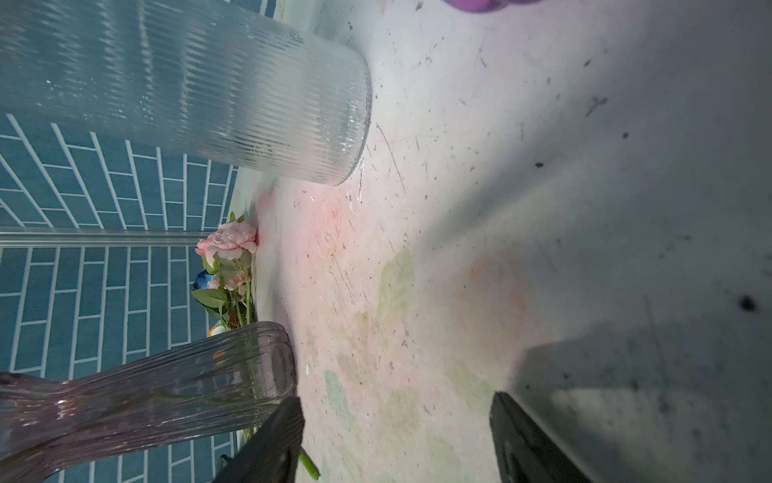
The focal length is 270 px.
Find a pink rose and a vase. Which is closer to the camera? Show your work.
Pink rose: pixel (234, 238), depth ≈ 41.9 cm
Vase: pixel (213, 386), depth ≈ 27.1 cm
Compare the depths: 27.1 < 41.9
Answer: vase
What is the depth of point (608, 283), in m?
0.079
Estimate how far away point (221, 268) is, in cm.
42.9
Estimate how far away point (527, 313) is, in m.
0.097
